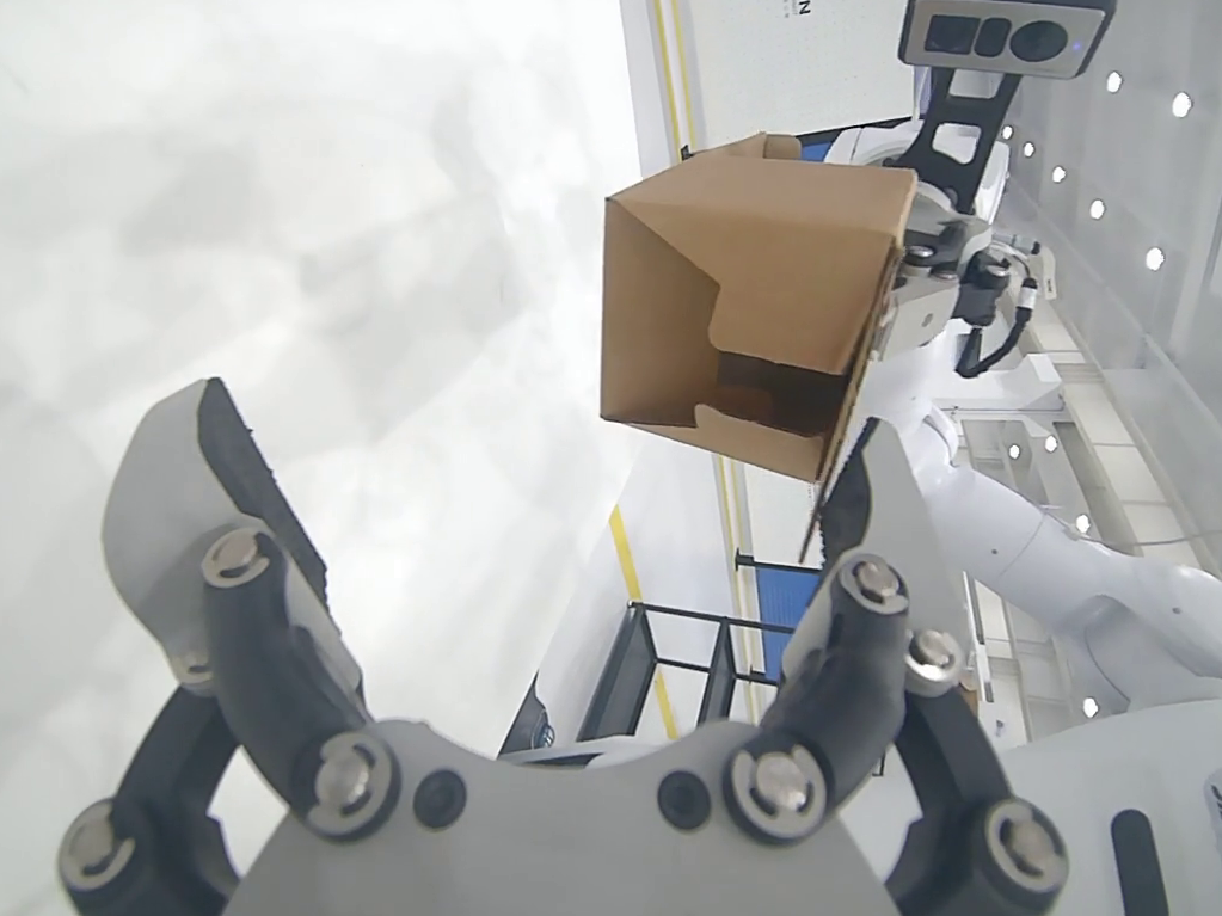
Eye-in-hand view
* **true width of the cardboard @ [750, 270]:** 8.2 centimetres.
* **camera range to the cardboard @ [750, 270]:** 16.0 centimetres.
